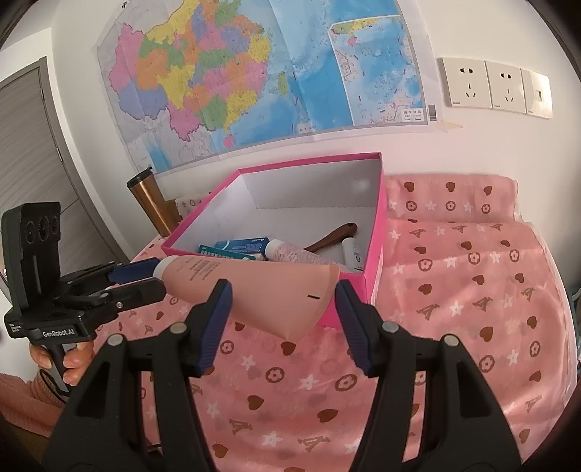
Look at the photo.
closer one? the spot at pixel 182,188 / the spot at pixel 382,391 -> The spot at pixel 382,391
What is the distance between the camera and the spot at pixel 378,305? -> Roughly 0.237 meters
Taking depth into account, what's the distance between the spot at pixel 382,391 and the spot at pixel 437,150? -> Roughly 0.390 meters
The spot at pixel 220,361 and the spot at pixel 437,150: how much farther off is the second one? -> Roughly 0.061 meters
how far away is the spot at pixel 256,84 from the camera in this shot -> Roughly 0.359 meters
What's the depth to the spot at pixel 390,52? -> Roughly 0.234 meters
